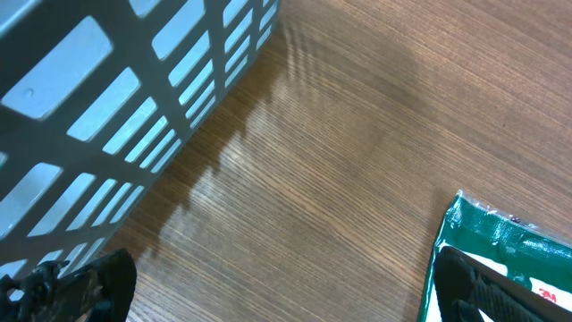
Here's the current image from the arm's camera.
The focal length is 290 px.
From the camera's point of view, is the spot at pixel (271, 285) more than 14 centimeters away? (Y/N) Y
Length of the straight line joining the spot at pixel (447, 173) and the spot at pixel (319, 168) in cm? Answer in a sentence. They're about 11.2 centimeters apart.
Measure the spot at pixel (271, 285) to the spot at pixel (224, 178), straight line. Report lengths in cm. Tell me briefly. Looks like 8.9 centimeters.
